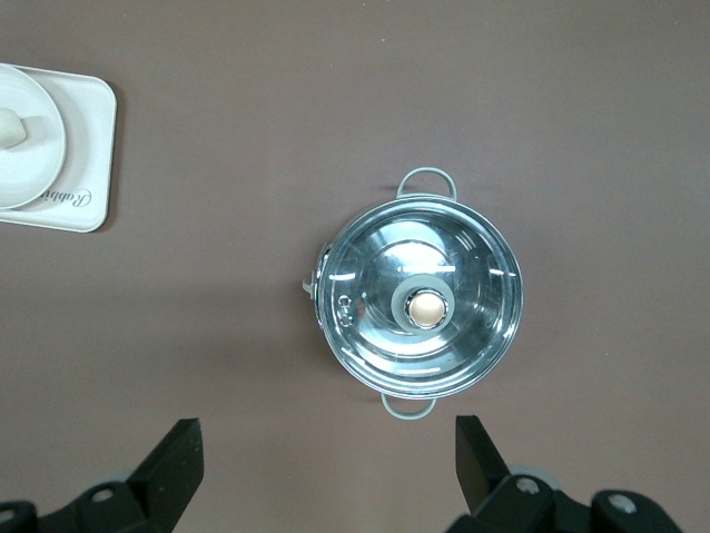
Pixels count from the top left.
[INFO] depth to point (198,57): 60.9 cm
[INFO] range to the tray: 61.3 cm
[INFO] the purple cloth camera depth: not in frame
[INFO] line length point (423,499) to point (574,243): 45.4 cm
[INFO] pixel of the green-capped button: green-capped button not found
